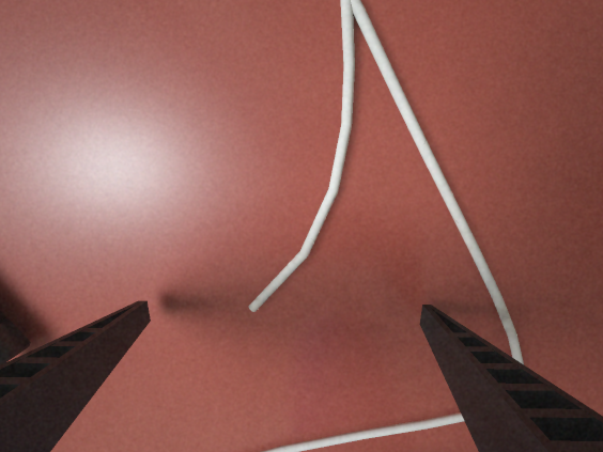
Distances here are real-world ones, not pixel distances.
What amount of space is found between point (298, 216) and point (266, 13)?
58mm

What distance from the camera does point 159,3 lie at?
0.086m

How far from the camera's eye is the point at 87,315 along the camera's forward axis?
11.3 centimetres

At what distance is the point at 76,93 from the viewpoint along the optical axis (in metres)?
0.094

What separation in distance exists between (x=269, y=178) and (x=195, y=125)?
2.7cm

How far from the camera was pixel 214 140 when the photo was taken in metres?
0.094

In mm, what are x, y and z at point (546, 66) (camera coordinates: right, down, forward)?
(70, -45, 83)

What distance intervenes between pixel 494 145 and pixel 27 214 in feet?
0.498

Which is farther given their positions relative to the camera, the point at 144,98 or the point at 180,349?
the point at 180,349

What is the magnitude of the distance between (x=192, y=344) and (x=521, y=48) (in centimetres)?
14.3

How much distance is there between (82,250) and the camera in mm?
106

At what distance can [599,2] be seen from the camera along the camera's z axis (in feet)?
0.258

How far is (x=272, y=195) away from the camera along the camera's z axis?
9.7cm

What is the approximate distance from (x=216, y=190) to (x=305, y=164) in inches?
1.18

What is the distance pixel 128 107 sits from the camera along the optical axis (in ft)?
0.307

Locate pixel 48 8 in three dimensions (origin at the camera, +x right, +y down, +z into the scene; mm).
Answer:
(-70, -60, 89)

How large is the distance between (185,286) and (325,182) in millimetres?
61

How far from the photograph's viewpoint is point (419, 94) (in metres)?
0.087

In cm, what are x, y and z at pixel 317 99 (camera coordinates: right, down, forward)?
(0.5, -3.7, 9.0)
